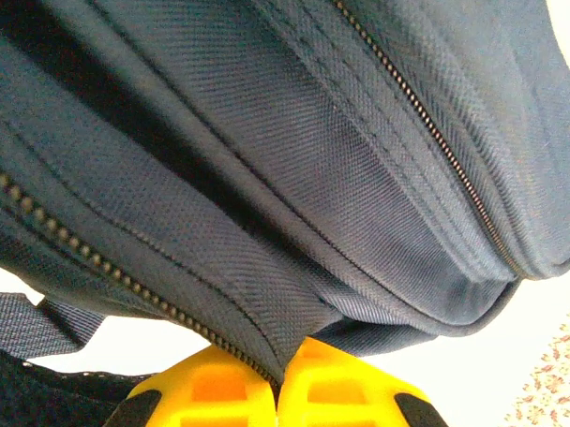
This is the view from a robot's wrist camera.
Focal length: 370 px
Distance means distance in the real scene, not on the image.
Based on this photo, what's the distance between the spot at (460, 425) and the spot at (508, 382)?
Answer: 11.0 cm
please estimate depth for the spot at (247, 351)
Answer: 7.0 cm
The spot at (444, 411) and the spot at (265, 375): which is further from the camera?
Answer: the spot at (444, 411)
